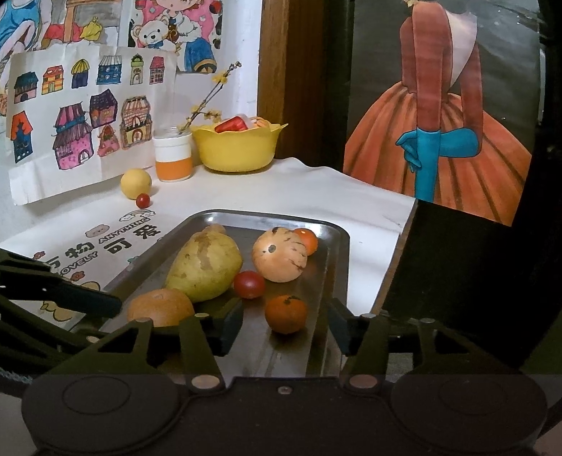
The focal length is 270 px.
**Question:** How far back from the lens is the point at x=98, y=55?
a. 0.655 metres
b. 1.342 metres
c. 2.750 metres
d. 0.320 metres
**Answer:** d.

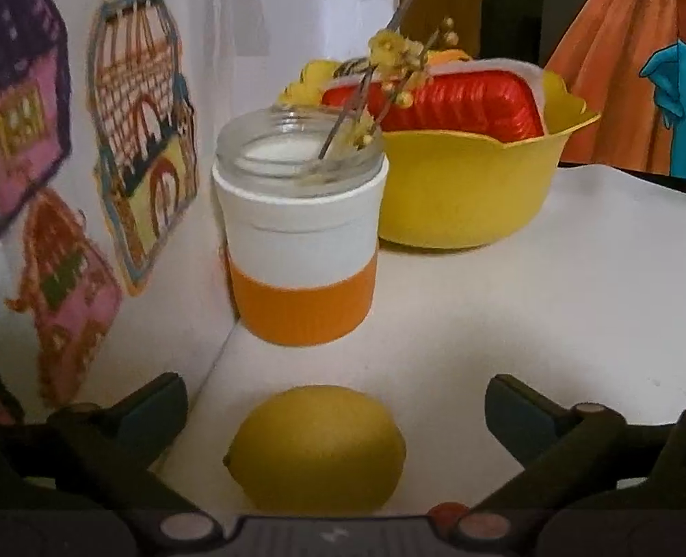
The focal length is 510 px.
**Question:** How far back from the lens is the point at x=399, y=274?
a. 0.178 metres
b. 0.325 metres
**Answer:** b.

